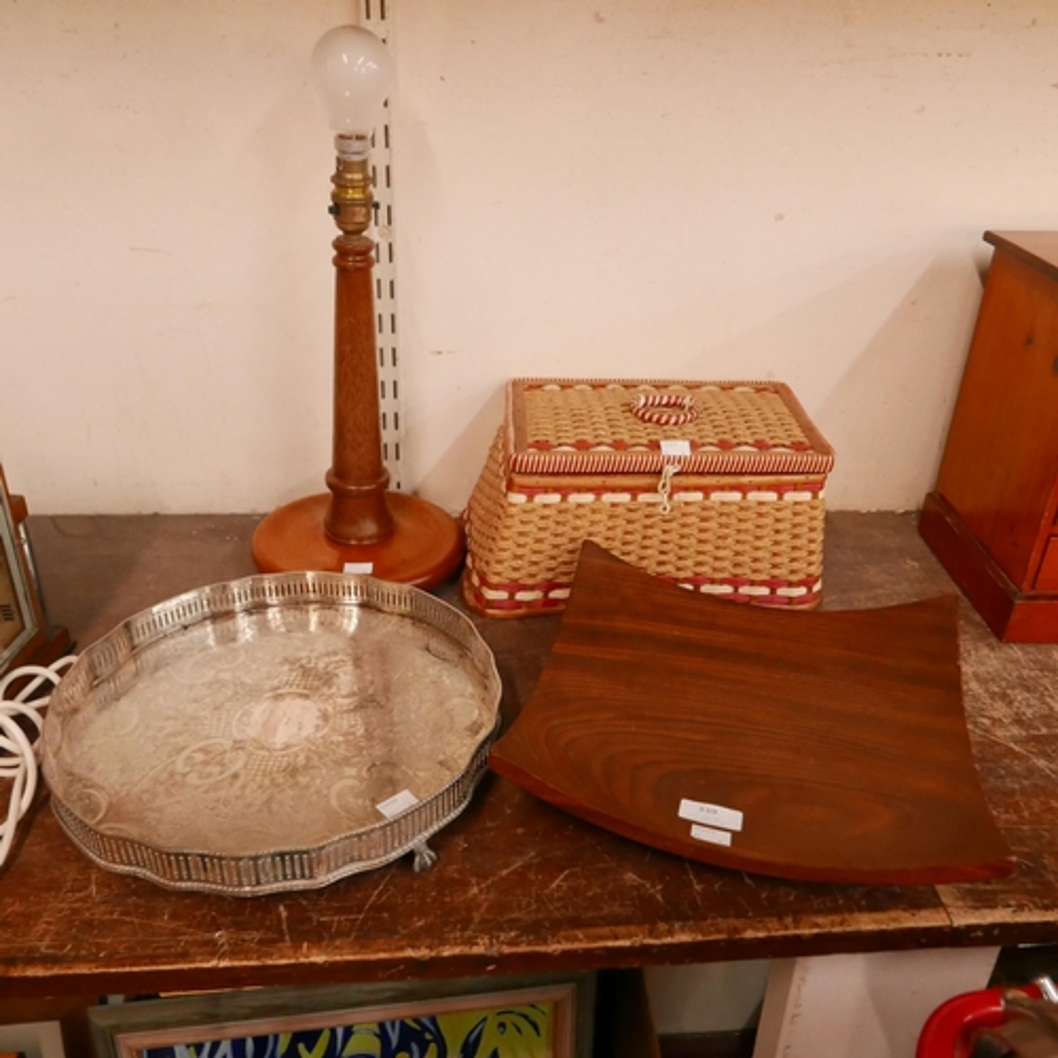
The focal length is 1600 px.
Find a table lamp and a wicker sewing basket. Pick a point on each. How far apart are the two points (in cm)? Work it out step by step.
Table lamp: pixel (358, 445), depth ~ 121.9 cm
Wicker sewing basket: pixel (650, 489), depth ~ 117.8 cm
Offset in the image plane ~ 22.3 cm
Depth offset = 121.9 - 117.8 = 4.1 cm
Total distance = sqrt(offset in the image plane**2 + depth offset**2) = sqrt(22.3**2 + 4.1**2) = 22.7 cm
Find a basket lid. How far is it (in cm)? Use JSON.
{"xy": [659, 430], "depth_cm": 120.1}
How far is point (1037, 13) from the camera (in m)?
1.212
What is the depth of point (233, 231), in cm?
125.2
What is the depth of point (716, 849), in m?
0.987
